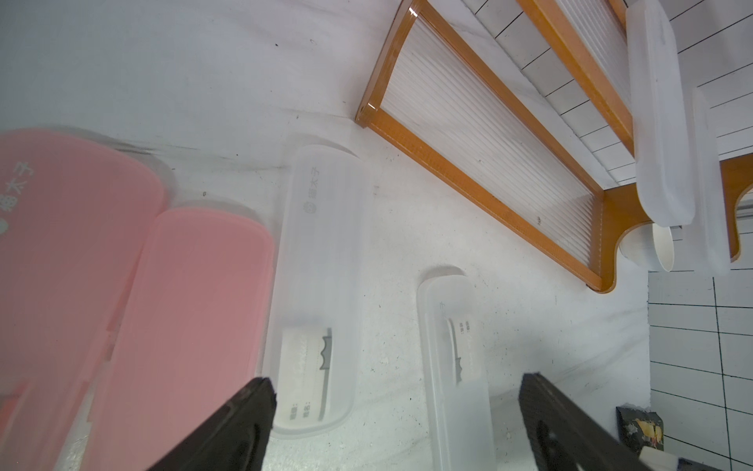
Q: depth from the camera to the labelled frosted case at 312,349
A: That's 21.8 centimeters.
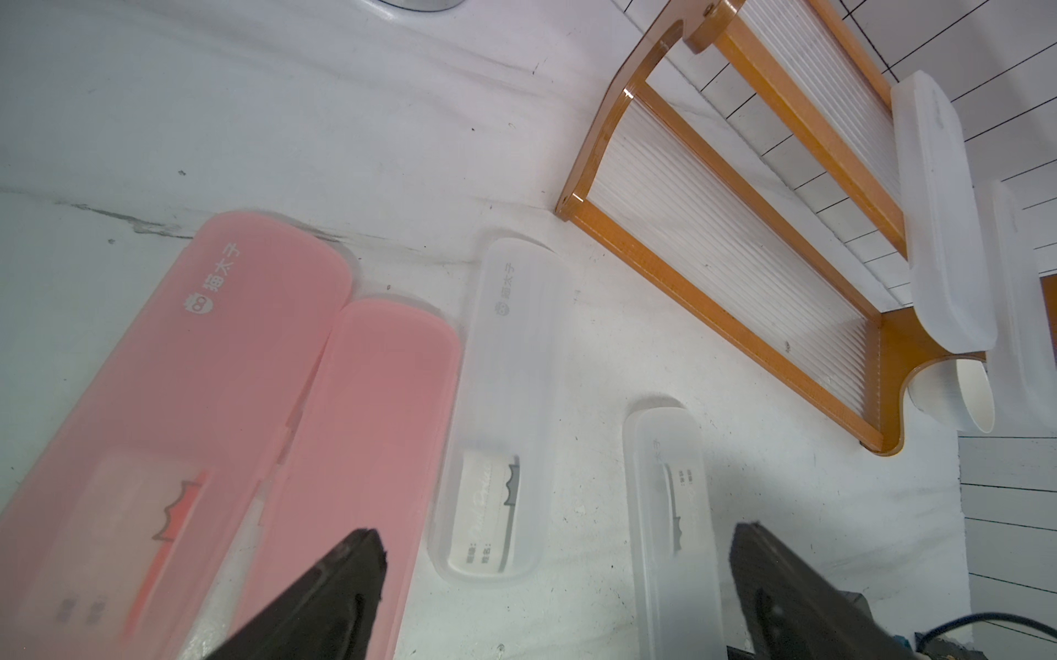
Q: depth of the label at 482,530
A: That's 23.8 centimeters.
